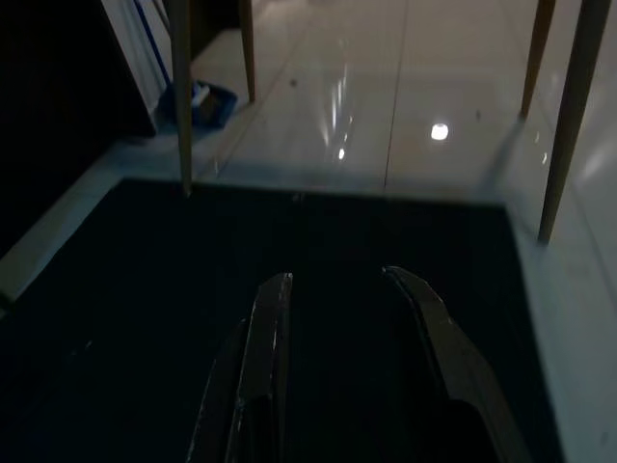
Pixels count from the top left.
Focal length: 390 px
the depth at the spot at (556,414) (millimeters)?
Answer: About 763 mm.
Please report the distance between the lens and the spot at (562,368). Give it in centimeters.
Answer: 82 cm, roughly.
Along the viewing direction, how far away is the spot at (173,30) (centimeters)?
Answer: The camera is 97 cm from the spot at (173,30).
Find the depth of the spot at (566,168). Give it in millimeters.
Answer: 913 mm or so.
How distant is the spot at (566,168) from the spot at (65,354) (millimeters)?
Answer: They're about 1259 mm apart.
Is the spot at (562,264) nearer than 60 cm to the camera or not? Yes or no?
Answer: no
